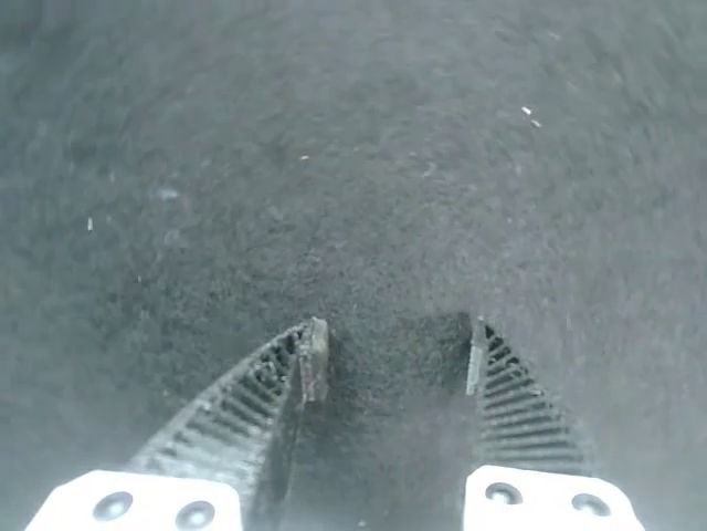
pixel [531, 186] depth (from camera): 128 mm
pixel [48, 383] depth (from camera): 131 mm
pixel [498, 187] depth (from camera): 128 mm
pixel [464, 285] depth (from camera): 129 mm
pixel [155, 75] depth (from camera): 129 mm
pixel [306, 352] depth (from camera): 112 mm
